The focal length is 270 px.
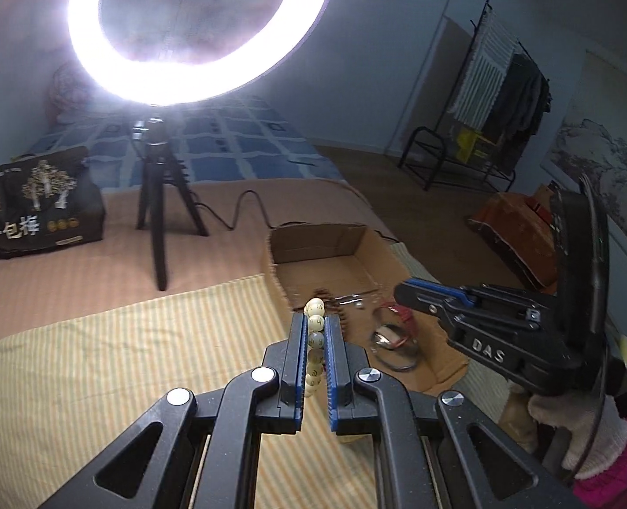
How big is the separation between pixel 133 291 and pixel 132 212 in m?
0.17

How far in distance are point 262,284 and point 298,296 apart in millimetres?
49

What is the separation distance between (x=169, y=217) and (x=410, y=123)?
203.1cm

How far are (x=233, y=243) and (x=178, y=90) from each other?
0.777 feet

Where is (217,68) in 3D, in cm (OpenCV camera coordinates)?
(-8.7, -16.8, 19.1)

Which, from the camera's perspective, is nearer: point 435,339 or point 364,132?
point 435,339

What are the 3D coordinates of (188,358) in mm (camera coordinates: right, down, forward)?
(-128, 107, 244)

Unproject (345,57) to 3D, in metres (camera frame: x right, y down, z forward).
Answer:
(0.195, -1.207, 1.336)

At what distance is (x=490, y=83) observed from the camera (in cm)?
133.2

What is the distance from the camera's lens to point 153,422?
2.10 inches

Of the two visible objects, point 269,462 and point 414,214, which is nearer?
point 269,462

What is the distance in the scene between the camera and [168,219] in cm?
38.5

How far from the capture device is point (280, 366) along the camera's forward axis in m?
0.09

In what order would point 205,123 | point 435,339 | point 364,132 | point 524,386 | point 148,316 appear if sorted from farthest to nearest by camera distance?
point 364,132, point 205,123, point 435,339, point 148,316, point 524,386

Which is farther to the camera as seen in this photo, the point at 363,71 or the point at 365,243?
the point at 363,71

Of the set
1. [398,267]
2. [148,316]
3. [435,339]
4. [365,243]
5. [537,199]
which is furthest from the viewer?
[537,199]

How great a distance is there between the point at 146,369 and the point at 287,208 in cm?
35.8

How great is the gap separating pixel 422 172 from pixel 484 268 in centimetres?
99.9

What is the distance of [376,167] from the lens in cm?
172.2

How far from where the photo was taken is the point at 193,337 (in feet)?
0.86

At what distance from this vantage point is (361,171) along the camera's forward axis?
1.60 meters

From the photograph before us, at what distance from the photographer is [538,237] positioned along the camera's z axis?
1.08 m

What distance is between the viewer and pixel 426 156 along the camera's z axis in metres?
2.14
